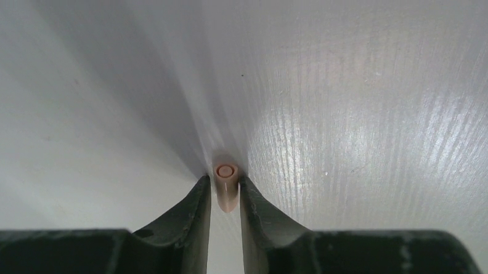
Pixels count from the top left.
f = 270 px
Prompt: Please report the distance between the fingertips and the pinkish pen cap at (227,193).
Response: 7 mm

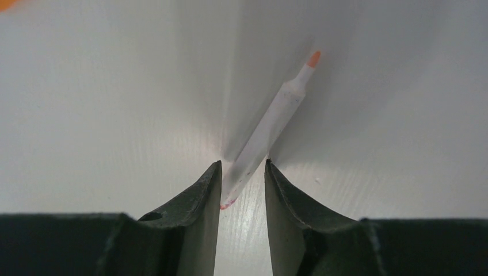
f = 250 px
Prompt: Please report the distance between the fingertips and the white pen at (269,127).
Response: 28 mm

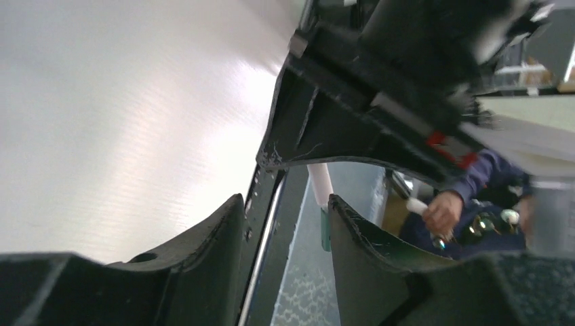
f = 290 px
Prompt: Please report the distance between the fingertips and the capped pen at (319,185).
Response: 46 mm

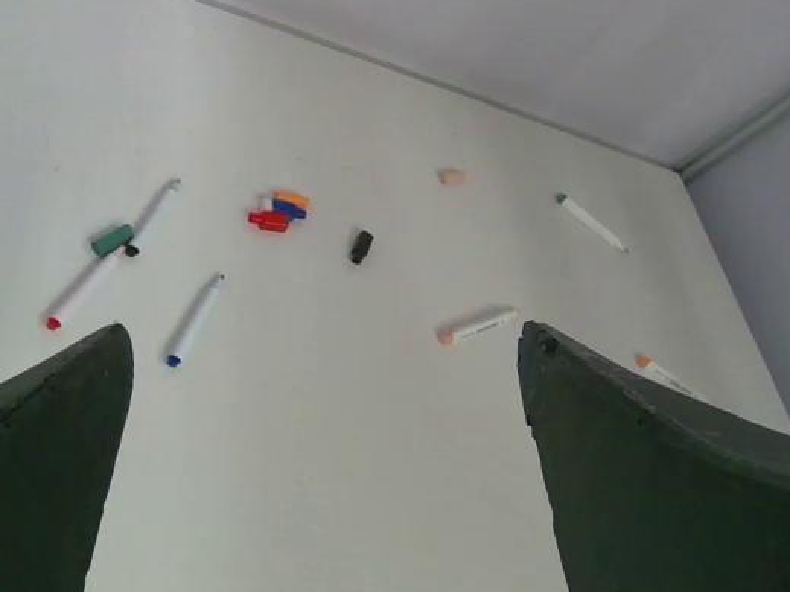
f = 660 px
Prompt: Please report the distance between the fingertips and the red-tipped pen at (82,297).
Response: 343 mm

